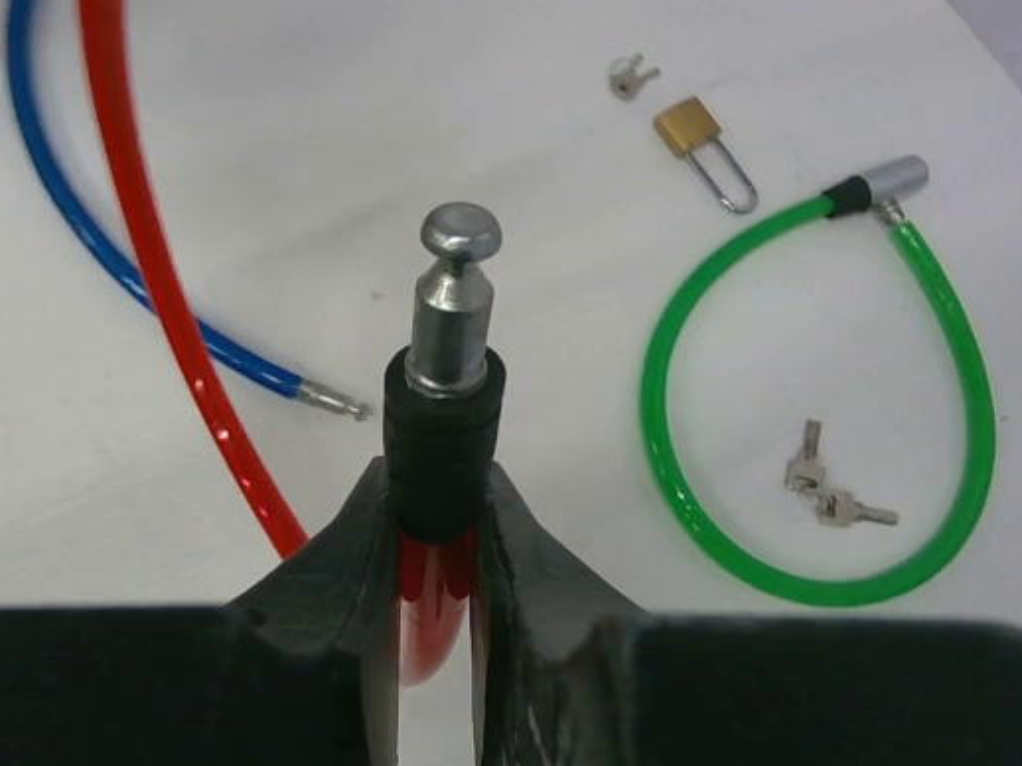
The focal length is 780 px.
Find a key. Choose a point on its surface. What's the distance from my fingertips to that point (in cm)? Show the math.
Where the fingertips would meet: at (439, 480), depth ≈ 14.9 cm
Key: at (805, 474), depth ≈ 37.8 cm
Forward = object depth − fingertip depth = 37.8 − 14.9 = 22.9 cm
Right of the fingertips ≈ 17.9 cm
Down from the fingertips ≈ 2.6 cm
Total distance = √(forward² + right² + down²) = √(22.9² + 17.9² + 2.6²) = 29.2 cm
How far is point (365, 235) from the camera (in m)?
0.40
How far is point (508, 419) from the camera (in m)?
0.38
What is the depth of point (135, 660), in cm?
3.3
